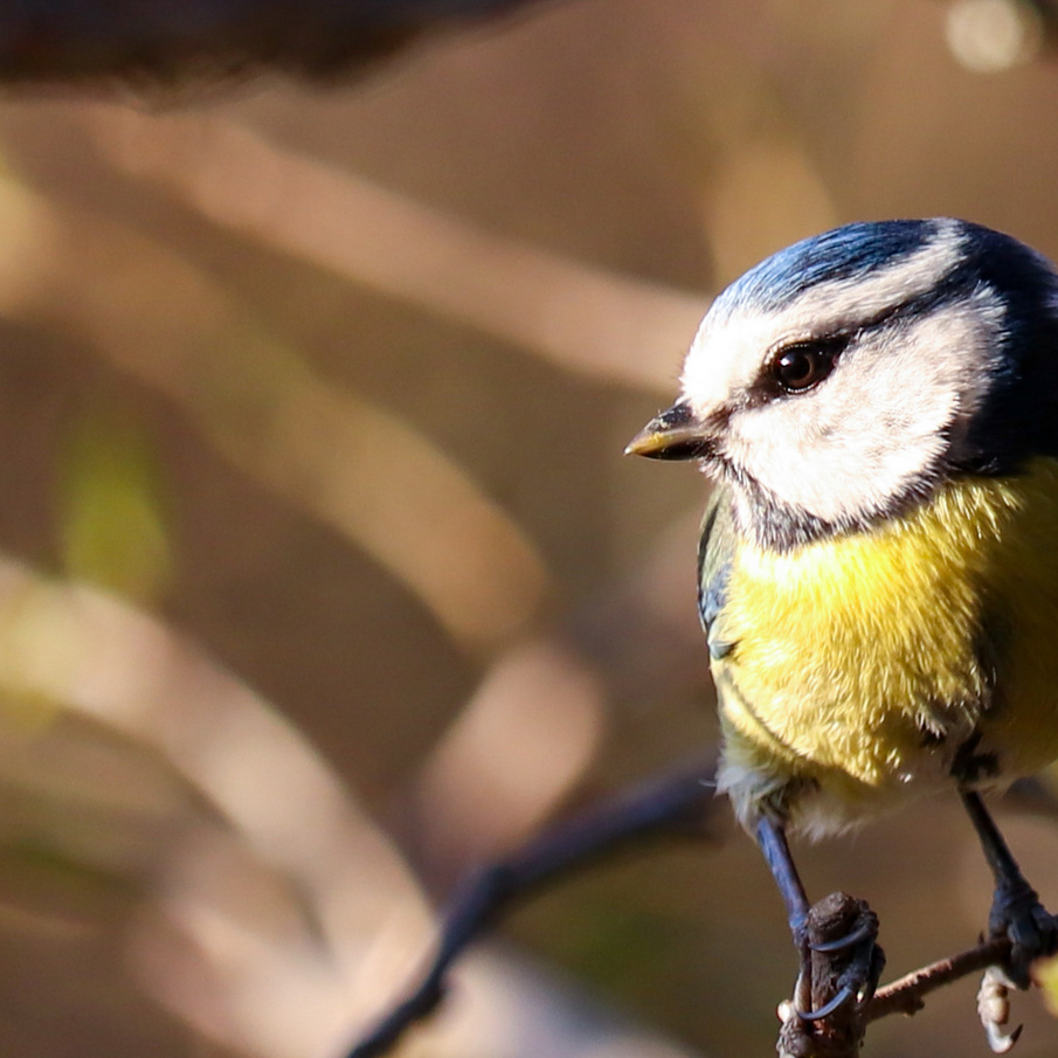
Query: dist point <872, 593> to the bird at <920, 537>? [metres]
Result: 0.007 m
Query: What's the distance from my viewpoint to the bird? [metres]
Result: 0.254 m
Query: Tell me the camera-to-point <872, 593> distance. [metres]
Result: 0.256 m
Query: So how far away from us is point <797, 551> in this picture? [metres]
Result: 0.267 m
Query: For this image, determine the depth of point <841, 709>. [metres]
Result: 0.260 m
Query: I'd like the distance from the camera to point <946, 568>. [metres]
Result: 0.251 m
